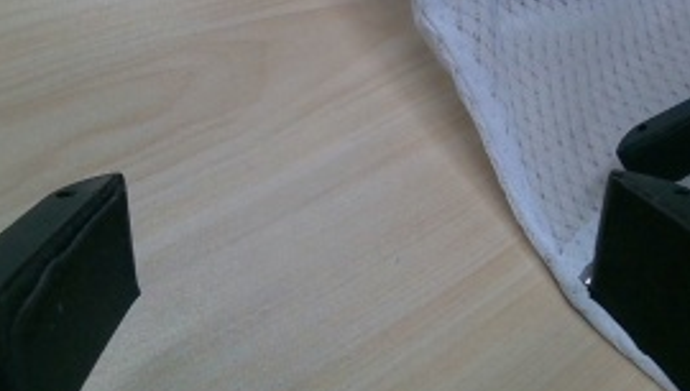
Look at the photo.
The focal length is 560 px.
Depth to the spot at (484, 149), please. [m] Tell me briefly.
Estimated at 0.198 m.
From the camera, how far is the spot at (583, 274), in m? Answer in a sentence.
Its depth is about 0.183 m.
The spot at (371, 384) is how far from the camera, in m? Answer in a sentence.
I'd estimate 0.153 m.
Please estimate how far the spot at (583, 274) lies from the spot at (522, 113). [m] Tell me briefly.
Best guess: 0.060 m.
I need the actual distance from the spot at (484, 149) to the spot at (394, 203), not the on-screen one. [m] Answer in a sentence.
It comes to 0.043 m.
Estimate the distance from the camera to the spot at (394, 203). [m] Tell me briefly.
0.179 m from the camera.
